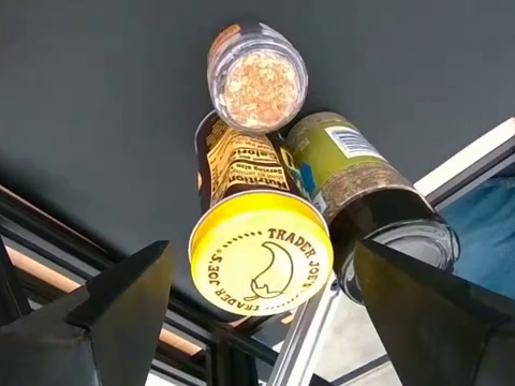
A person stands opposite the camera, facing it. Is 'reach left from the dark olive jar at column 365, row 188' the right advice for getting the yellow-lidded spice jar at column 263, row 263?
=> No
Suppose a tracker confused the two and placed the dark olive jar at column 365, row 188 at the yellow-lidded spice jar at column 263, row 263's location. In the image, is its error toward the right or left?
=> Left
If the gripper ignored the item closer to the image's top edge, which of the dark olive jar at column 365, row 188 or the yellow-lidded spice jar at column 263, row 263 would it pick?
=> The yellow-lidded spice jar
